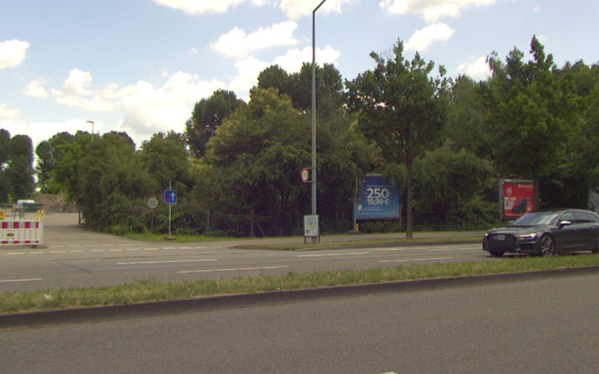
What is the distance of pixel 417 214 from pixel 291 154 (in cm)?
1214

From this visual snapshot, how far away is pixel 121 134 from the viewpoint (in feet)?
136

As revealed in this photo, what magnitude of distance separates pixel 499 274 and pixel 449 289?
2.23 m

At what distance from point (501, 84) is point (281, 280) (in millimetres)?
28028

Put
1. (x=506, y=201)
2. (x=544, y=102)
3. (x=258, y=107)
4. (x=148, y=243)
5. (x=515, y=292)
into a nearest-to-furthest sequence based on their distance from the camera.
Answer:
(x=515, y=292) → (x=148, y=243) → (x=544, y=102) → (x=258, y=107) → (x=506, y=201)

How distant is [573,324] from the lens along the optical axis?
22.6ft

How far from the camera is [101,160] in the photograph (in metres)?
37.9

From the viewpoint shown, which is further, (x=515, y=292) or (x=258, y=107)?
(x=258, y=107)

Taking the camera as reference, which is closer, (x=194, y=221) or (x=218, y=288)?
(x=218, y=288)

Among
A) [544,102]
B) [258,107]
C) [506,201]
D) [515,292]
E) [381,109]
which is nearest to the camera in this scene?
[515,292]

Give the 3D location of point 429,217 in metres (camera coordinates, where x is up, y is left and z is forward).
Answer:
(-2.05, -9.00, 39.92)

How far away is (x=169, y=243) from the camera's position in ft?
67.2

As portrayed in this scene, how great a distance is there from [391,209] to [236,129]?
1179cm

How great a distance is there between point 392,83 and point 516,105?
390 inches

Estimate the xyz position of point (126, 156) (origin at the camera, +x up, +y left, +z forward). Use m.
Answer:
(2.02, 11.82, 37.29)

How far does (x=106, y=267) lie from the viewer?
12214 mm

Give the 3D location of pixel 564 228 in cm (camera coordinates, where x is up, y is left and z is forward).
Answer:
(-124, -817, 1809)

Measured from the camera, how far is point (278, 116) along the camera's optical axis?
31.9 metres

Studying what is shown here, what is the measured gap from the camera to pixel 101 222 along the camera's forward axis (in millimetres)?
34137

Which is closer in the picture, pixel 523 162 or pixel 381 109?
pixel 381 109

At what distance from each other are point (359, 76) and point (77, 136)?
31.2 metres

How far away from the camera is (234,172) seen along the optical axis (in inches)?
1177

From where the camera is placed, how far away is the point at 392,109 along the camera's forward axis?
25.7 metres
